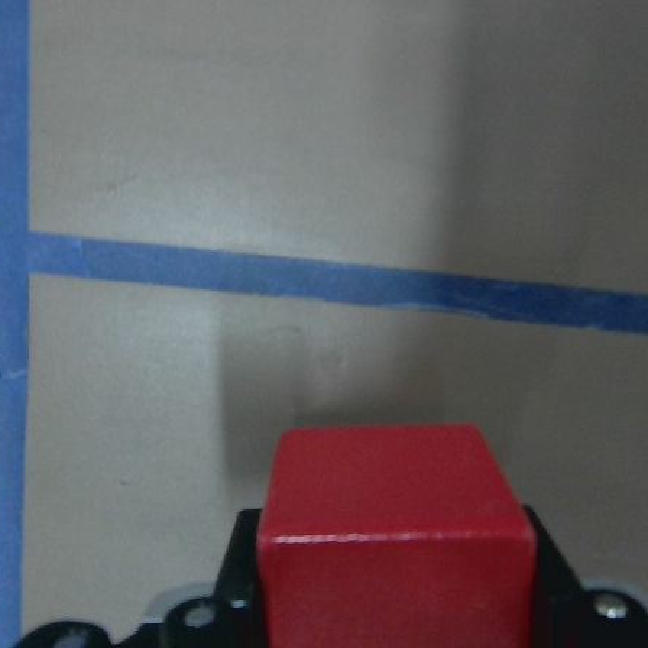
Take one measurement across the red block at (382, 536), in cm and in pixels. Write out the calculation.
Actual size ≈ 4.9 cm
Edge pixels: (259, 536), (533, 536)
Apparent size = 533 - 259 = 274 px
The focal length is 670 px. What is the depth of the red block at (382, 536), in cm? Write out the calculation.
Depth = focal length · actual size / apparent size = 670 · 4.9 / 274 = 12.0 cm
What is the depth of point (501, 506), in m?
0.13
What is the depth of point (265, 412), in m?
0.17
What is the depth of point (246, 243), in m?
0.16
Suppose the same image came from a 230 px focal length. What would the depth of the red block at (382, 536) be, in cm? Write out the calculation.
Depth = focal length · actual size / apparent size = 230 · 4.9 / 274 = 4.1 cm
